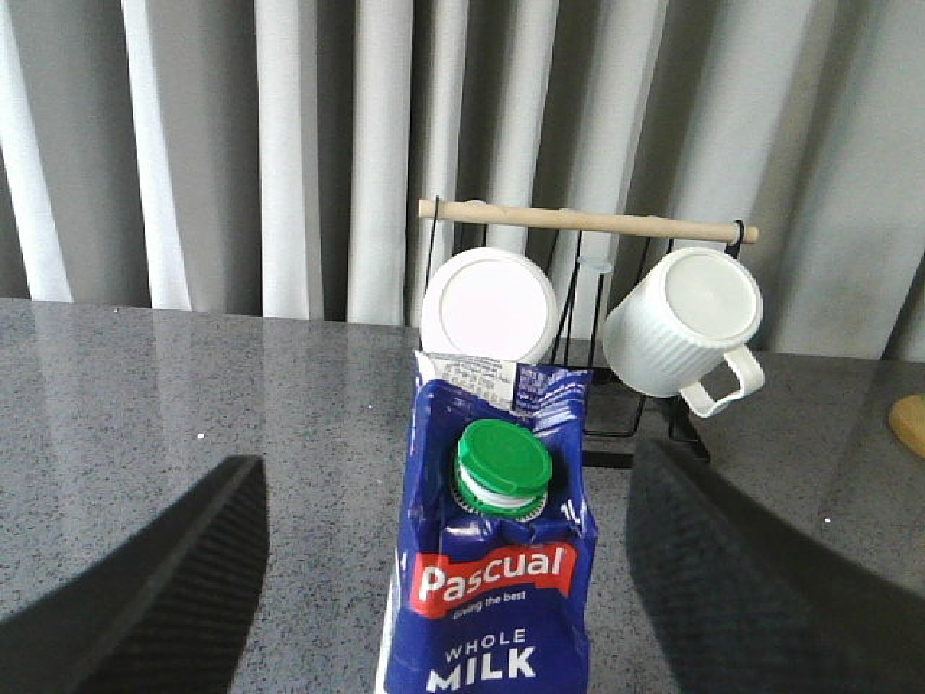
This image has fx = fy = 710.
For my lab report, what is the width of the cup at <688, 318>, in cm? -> 11.0 cm
